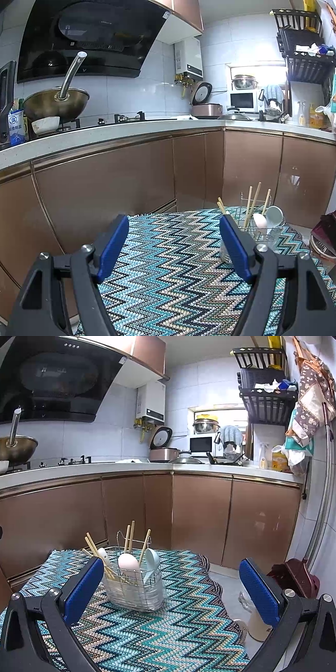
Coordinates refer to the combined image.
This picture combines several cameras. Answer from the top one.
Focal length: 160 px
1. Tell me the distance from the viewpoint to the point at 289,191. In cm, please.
86.8 cm
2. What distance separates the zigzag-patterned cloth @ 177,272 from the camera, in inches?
12.8 in
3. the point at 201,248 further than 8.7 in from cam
yes
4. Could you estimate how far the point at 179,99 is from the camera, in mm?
1519 mm
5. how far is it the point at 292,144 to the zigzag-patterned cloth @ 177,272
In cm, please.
100.6 cm
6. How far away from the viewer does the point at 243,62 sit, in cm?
129.2 cm
